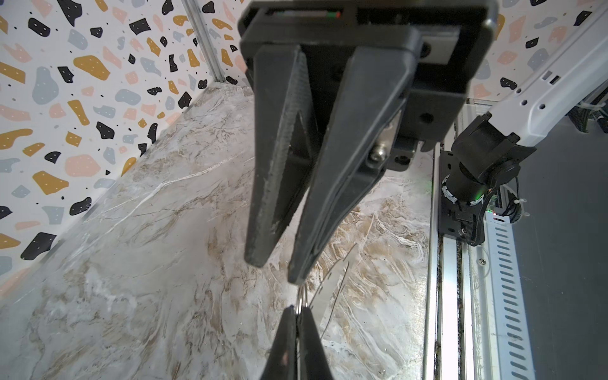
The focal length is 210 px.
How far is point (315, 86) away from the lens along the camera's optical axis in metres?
0.093

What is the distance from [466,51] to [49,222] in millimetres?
721

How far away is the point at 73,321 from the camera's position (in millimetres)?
366

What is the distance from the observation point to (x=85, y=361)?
13.07 inches

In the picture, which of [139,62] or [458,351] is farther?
[139,62]

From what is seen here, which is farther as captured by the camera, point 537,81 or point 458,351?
point 458,351

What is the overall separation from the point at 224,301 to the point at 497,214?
0.519 metres

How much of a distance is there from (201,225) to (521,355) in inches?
21.75

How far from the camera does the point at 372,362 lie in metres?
0.300

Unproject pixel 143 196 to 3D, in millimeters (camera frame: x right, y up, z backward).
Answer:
(-368, 8, -499)

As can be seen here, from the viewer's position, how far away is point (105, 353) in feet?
1.099

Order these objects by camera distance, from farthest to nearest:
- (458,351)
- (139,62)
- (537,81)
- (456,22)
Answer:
(139,62) > (458,351) > (537,81) > (456,22)

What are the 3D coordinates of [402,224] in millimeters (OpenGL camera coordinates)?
(197, -43, -405)

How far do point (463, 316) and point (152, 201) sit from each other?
63.1 centimetres

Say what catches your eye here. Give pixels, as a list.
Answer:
- thin silvery ring (300, 296)

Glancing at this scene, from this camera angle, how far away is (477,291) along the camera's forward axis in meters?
0.334

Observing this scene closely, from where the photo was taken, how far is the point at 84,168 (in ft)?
1.623

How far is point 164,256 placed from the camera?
0.413 metres
